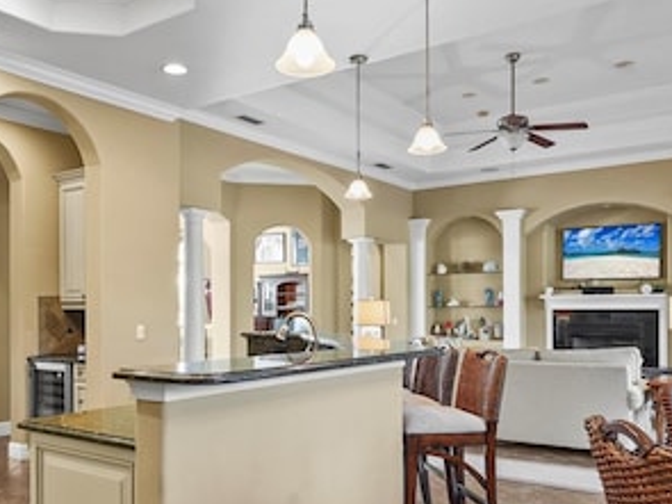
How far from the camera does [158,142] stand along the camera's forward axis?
5.55 meters

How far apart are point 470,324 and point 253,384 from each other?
26.0 feet

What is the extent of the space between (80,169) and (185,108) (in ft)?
3.29

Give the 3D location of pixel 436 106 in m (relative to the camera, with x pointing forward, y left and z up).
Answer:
(7.24, -1.02, 1.45)

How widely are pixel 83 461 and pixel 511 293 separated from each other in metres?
7.78

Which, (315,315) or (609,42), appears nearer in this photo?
(609,42)

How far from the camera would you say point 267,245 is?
12644 millimetres

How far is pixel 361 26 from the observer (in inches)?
167

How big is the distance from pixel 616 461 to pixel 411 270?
8.55 metres

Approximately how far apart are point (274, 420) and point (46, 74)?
3559 millimetres

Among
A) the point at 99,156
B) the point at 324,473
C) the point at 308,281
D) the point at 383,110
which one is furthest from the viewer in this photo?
the point at 308,281

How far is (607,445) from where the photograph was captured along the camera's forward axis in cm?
120

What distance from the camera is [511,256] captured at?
911 centimetres

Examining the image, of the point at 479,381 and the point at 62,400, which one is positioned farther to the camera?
the point at 62,400

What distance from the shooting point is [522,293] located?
30.3 feet

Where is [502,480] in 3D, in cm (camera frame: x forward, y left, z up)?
(477, -120, -165)

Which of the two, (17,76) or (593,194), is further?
(593,194)

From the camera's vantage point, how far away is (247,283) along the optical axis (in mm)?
9706

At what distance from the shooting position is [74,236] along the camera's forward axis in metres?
5.62

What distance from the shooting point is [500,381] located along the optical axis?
3.07 m

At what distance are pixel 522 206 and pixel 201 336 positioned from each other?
4.96 metres

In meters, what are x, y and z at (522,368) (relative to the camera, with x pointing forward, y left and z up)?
(5.58, -1.54, -0.98)

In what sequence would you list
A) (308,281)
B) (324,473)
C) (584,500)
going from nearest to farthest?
(324,473) < (584,500) < (308,281)
